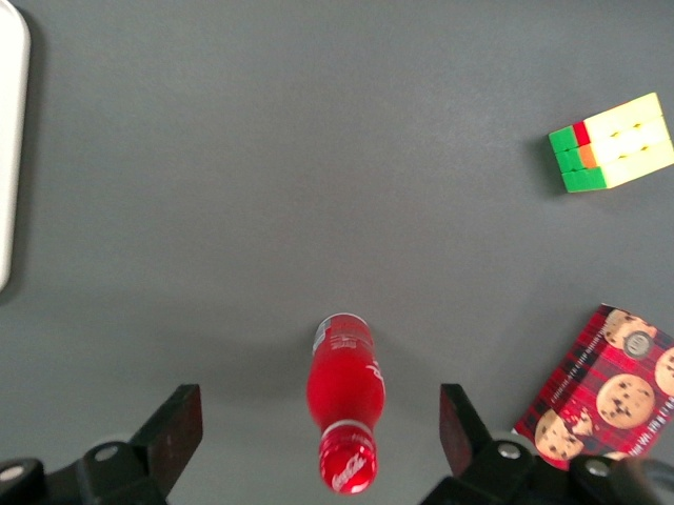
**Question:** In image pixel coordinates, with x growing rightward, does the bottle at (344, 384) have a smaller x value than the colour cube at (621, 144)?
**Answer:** yes

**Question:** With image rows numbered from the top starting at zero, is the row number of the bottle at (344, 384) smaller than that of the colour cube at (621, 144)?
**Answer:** no

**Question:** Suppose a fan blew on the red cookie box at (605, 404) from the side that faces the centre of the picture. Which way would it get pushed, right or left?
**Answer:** right

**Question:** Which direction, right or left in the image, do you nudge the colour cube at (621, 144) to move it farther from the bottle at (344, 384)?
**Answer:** right

